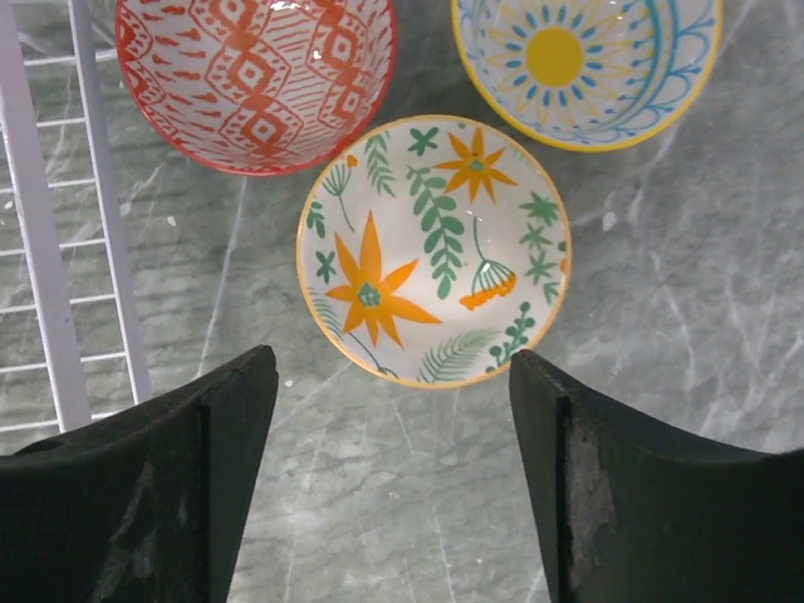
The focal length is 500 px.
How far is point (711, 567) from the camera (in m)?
0.057
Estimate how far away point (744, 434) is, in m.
0.293
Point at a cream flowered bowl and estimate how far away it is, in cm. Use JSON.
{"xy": [434, 251], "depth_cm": 26.4}
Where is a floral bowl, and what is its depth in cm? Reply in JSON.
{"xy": [584, 74], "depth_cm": 26.3}
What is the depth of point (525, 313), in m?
0.234
